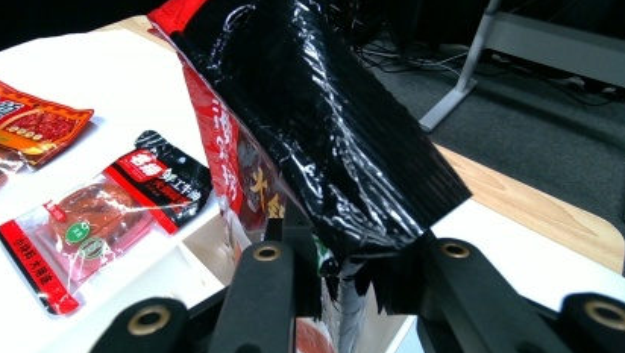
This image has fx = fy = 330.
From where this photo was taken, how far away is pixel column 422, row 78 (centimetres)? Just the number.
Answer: 171.1
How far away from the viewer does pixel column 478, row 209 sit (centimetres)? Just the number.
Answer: 30.3
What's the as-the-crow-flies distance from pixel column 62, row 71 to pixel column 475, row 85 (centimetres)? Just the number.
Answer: 172.1
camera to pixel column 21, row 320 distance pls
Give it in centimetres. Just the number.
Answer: 23.0
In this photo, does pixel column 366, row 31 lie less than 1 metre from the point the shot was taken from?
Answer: Nope
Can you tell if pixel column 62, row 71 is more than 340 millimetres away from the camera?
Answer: Yep
